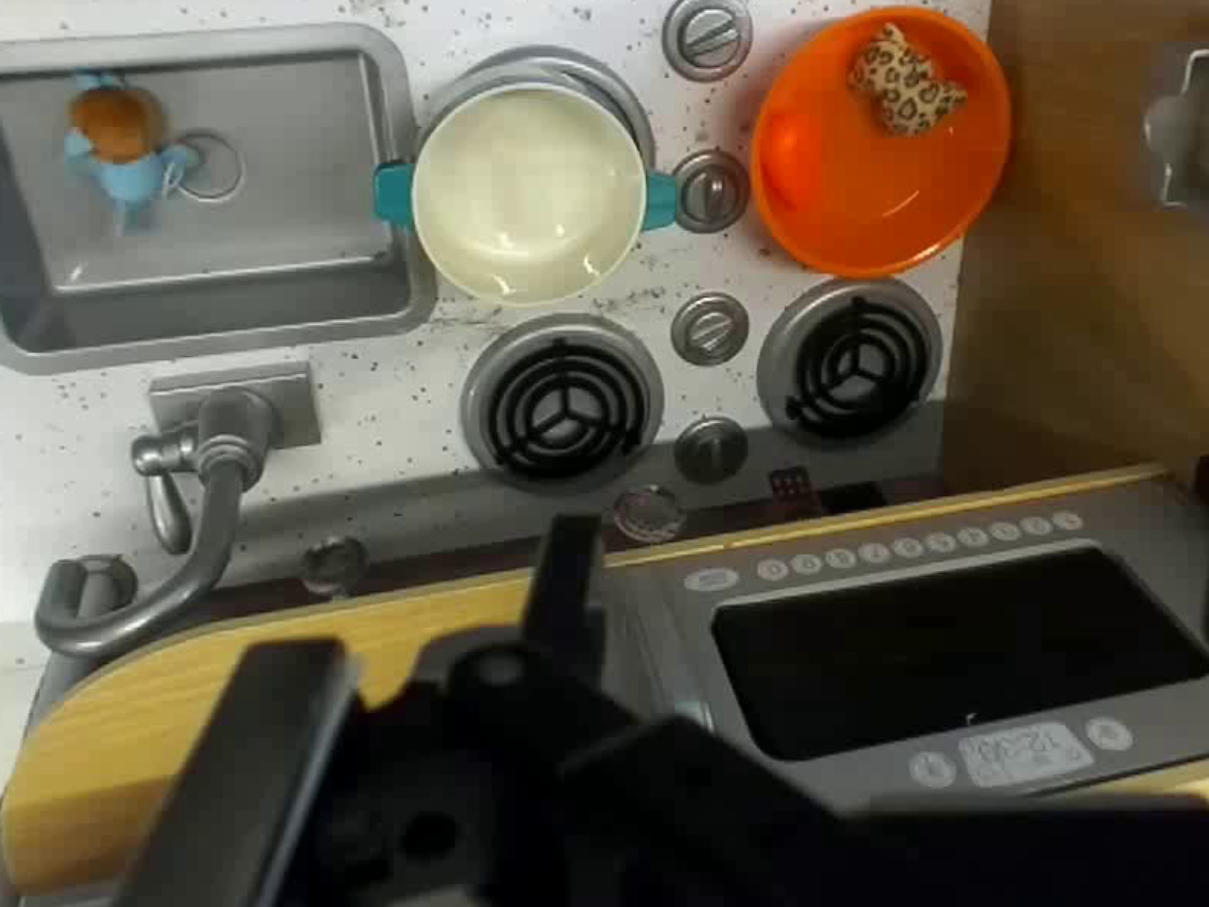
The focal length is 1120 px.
<question>Working leftmost-first in the camera view, which should be grasped before the other, the blue-and-brown toy seen at (119, 147) or the spotted toy seen at (901, 80)?
(a) the spotted toy
(b) the blue-and-brown toy</question>
<answer>b</answer>
<question>If I poke the right side of the blue-and-brown toy seen at (119, 147), as seen in the image, does it move closer to the spotted toy seen at (901, 80)?
(a) no
(b) yes</question>
<answer>a</answer>
